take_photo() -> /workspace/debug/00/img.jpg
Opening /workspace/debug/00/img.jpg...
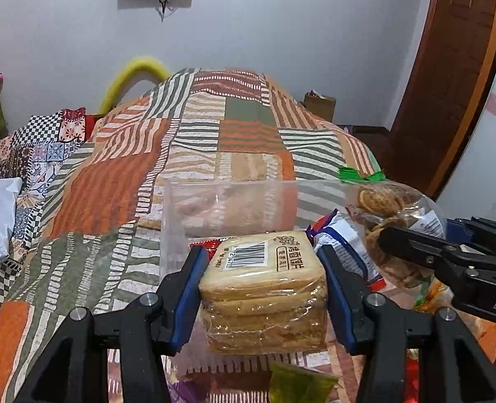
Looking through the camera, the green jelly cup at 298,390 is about 13 cm away.
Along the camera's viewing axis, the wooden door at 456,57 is 117 cm out.
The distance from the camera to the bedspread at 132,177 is 33 cm.
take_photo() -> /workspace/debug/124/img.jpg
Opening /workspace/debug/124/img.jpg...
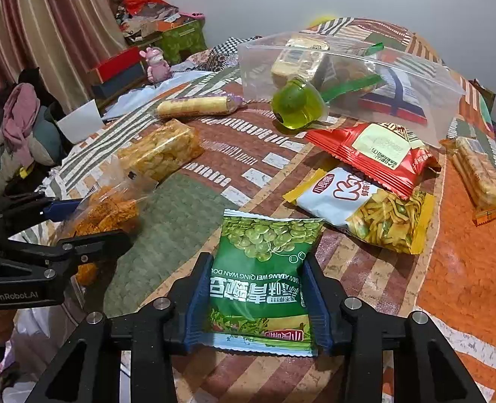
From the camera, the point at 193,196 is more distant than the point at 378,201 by 6 cm.
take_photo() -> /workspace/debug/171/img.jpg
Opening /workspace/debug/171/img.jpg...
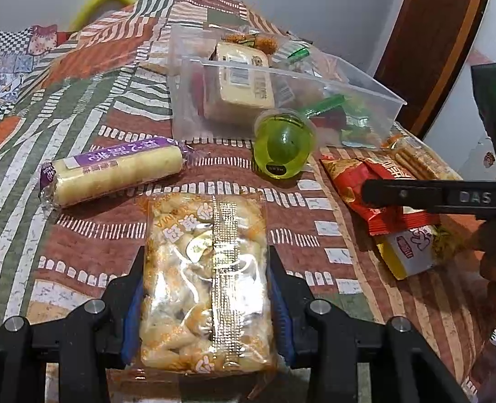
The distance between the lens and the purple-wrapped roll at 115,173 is 16 cm.
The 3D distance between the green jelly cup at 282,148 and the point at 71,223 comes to 16 cm.
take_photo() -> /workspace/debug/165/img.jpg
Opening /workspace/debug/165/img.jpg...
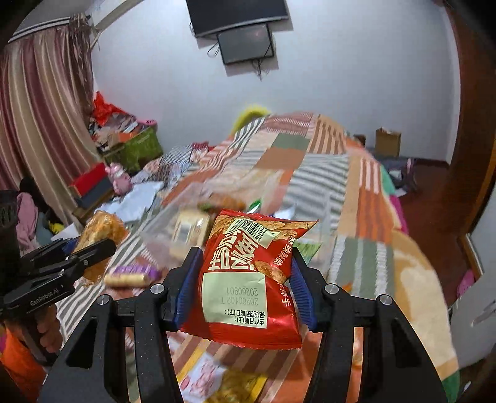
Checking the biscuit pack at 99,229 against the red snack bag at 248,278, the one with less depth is the red snack bag.
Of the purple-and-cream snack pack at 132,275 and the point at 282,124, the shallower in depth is the purple-and-cream snack pack at 132,275.
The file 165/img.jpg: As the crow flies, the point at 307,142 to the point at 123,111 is 195 cm.
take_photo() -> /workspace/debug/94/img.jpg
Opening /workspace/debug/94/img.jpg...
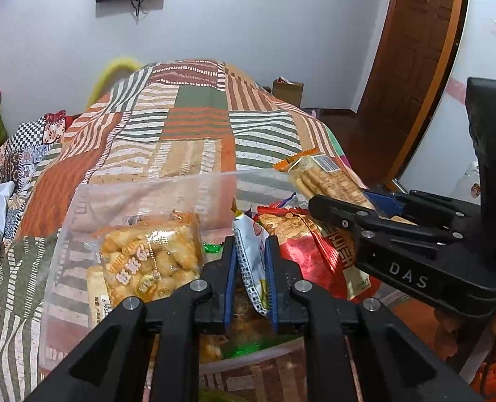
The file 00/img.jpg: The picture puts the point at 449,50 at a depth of 121 cm.
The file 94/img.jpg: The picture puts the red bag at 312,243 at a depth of 15 cm.
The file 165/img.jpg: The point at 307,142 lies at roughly 53 cm from the camera.
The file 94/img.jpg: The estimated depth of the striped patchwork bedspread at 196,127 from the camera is 34 cm.
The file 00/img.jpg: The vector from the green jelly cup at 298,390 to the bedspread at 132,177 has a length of 32 cm.
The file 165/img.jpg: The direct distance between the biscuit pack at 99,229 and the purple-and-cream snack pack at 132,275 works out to 14 cm.
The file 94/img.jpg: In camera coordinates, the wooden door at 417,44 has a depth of 106 cm.
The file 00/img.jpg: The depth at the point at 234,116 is 49 cm.
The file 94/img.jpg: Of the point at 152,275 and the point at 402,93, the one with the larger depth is the point at 402,93.
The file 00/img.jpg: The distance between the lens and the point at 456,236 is 14 cm.
